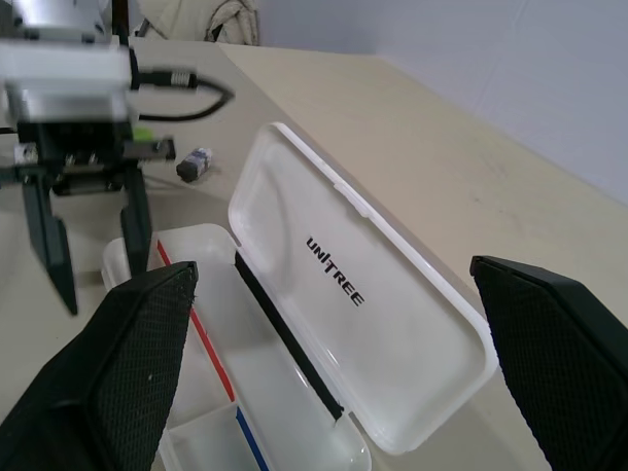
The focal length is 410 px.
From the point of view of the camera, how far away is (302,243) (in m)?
0.257

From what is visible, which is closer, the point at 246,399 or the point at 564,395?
the point at 564,395

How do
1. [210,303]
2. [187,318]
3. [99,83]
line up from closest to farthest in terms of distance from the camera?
1. [187,318]
2. [99,83]
3. [210,303]

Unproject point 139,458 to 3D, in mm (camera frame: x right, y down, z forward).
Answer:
(-29, 38, 67)

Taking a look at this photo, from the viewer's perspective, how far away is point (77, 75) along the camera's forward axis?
16.3 centimetres

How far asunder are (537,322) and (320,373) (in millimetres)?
183

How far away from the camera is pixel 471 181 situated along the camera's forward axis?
0.533 meters

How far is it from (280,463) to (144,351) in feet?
0.556

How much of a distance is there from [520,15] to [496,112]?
15.5 cm

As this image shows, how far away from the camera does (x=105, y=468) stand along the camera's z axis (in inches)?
2.32

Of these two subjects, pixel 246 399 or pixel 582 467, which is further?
pixel 246 399

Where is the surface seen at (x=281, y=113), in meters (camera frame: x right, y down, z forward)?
(-0.044, -0.164, 0.551)

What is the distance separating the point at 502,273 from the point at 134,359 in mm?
74

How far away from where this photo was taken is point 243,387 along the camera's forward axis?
234 millimetres

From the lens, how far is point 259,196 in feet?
0.935

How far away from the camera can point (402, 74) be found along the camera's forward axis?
83.0 centimetres

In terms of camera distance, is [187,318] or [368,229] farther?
[368,229]

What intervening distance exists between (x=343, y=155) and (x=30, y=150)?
1.173 feet

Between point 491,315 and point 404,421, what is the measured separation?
138 mm

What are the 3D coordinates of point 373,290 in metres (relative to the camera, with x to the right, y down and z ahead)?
(0.031, 0.030, 0.218)

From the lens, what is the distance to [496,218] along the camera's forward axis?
0.469 metres

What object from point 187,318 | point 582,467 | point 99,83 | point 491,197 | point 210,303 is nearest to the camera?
point 582,467

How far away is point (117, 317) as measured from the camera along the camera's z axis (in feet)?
0.218
